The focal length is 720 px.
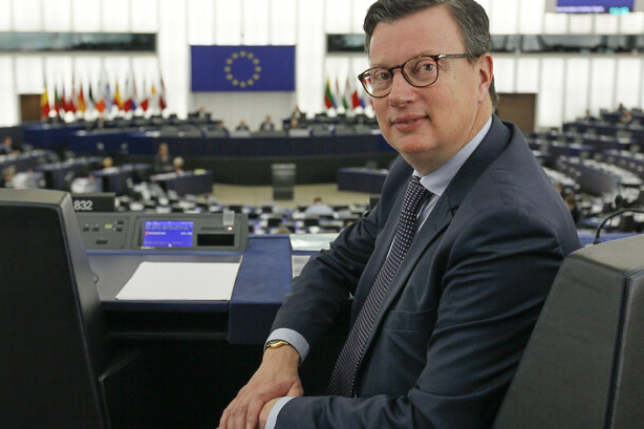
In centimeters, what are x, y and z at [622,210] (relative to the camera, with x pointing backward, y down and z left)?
(-195, -1, -80)

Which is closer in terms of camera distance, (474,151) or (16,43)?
(474,151)

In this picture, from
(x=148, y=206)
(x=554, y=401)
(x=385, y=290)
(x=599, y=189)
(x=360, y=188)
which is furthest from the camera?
(x=360, y=188)

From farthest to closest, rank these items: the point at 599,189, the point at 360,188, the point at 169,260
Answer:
the point at 360,188 → the point at 599,189 → the point at 169,260

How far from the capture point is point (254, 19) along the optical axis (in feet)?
77.3

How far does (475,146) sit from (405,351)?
1.43 feet

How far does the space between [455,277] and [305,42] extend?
2319 centimetres

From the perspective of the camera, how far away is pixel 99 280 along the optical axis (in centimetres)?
202

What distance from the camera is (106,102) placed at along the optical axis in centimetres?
2068

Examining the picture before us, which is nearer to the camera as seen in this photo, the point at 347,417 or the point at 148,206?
the point at 347,417

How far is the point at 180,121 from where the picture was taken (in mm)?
20139

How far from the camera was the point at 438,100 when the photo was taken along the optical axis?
142cm

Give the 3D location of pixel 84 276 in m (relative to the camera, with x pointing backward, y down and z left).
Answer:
(-1.45, 0.13, 0.48)

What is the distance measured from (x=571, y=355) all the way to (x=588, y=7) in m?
21.3

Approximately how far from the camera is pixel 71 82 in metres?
21.7

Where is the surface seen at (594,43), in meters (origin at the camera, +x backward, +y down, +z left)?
(-23.57, -5.46, -8.69)

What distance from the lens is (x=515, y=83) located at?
2446 centimetres

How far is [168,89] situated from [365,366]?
22.5 metres

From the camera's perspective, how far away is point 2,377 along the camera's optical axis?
1.42 m

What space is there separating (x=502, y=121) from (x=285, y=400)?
0.74 metres

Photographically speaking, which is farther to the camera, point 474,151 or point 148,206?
point 148,206

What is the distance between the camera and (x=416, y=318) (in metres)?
1.33

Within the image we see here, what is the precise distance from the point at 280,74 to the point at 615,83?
11057 millimetres
